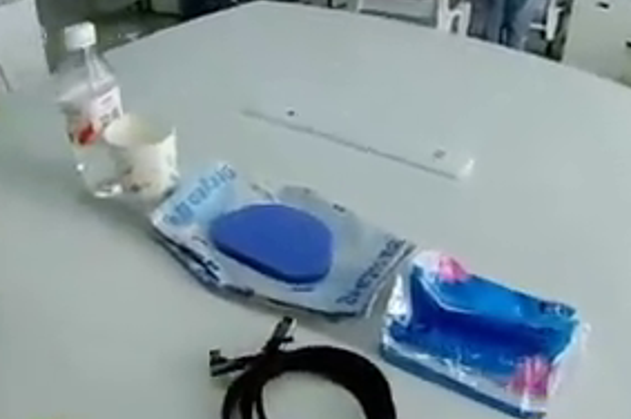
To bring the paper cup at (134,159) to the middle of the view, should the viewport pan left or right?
left

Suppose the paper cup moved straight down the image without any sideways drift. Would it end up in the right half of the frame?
no

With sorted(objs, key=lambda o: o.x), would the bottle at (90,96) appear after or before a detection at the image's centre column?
before

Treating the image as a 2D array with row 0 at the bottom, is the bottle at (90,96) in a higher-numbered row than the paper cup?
yes

